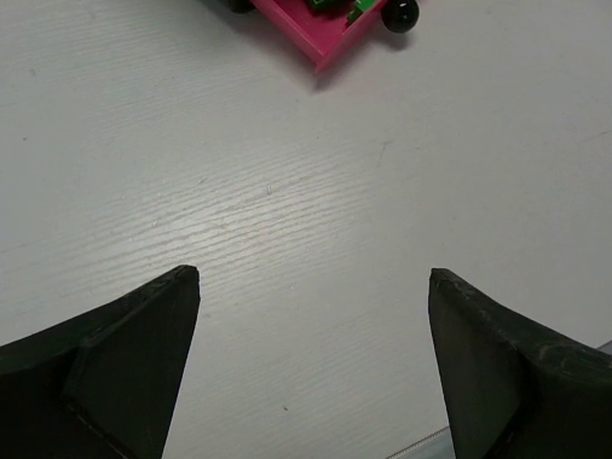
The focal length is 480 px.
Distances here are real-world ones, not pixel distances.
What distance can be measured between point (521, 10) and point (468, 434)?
43.9cm

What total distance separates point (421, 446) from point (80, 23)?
0.397 metres

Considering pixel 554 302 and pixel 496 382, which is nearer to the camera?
pixel 496 382

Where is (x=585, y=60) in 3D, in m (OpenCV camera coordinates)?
(0.259, -0.156, 0.422)

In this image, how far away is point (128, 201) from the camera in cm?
33.5

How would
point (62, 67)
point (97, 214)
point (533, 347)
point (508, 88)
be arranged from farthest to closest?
point (508, 88) > point (62, 67) > point (97, 214) > point (533, 347)

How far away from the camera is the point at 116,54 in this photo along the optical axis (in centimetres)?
36.1

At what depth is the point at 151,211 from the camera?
0.336 m

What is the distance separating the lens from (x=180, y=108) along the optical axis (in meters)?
0.357

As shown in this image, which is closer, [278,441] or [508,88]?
[278,441]

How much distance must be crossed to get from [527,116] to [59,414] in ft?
1.363

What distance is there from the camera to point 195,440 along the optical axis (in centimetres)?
30.3

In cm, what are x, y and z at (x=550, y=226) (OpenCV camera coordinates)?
(19.9, -0.2, 37.5)

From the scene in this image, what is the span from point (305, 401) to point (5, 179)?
0.252 metres

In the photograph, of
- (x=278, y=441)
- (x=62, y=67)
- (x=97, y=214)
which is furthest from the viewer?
(x=62, y=67)

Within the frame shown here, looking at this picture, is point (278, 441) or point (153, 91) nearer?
point (278, 441)

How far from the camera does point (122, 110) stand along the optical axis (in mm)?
351

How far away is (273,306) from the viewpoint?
1.085 feet

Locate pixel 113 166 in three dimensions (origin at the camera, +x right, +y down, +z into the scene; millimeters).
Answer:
(-136, -45, 340)

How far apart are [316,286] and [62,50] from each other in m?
0.257

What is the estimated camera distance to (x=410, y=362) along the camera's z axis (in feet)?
1.093

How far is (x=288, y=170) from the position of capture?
35.7 centimetres

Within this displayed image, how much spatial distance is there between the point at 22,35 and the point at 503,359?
40.2cm
